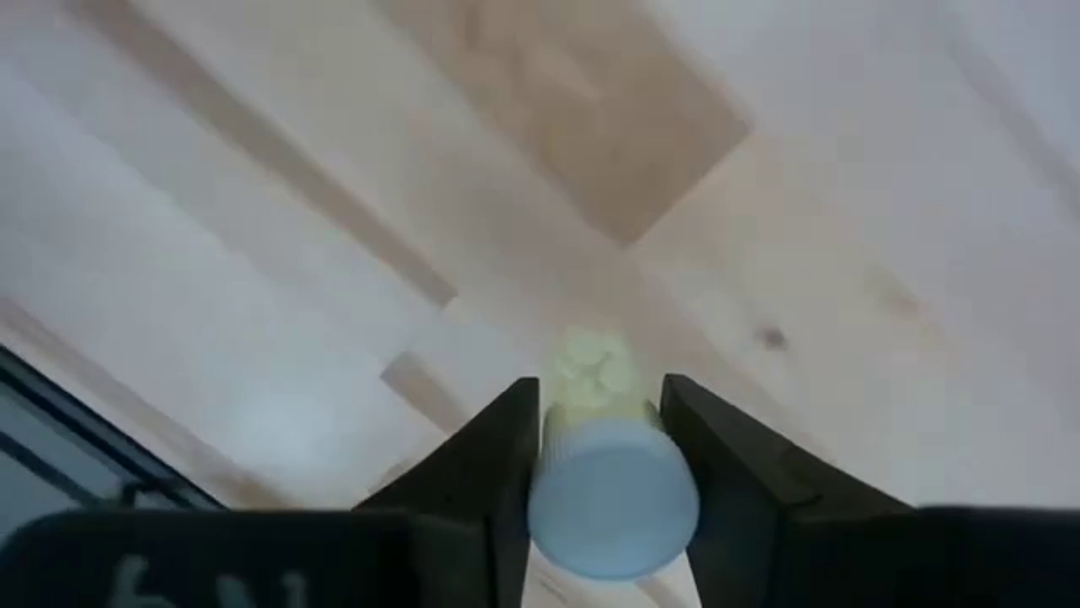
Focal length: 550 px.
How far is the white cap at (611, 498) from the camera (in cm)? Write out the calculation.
Actual span: about 2.4 cm
Edges: (530, 493), (700, 505)
Apparent span = sqrt((700 - 530)^2 + (505 - 493)^2) = 170 px
Distance from the camera = focal length * actual span / apparent span = 550 * 2.4 / 170 = 7.8 cm
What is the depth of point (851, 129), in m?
0.133
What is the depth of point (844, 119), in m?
0.133
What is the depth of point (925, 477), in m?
0.168
